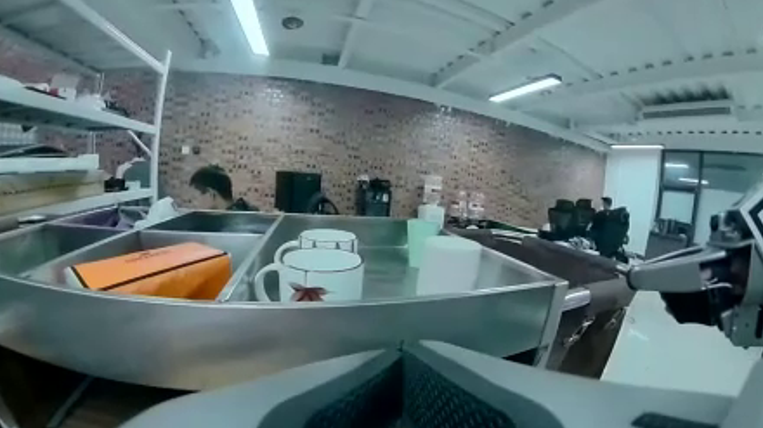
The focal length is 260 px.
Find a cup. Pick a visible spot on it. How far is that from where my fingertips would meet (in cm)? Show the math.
Where the fingertips would meet: pixel (416, 338), depth ≈ 11.0 cm
Cup: pixel (451, 260), depth ≈ 32.9 cm
Forward = object depth - fingertip depth = 32.9 - 11.0 = 21.9 cm
Right of the fingertips ≈ 6.0 cm
Down from the fingertips ≈ 0.1 cm
Straight-line distance = √(forward² + right² + down²) = √(21.9² + 6.0² + 0.1²) = 22.7 cm
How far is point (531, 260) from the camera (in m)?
0.67
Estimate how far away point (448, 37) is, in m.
2.63
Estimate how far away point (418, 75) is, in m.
3.73
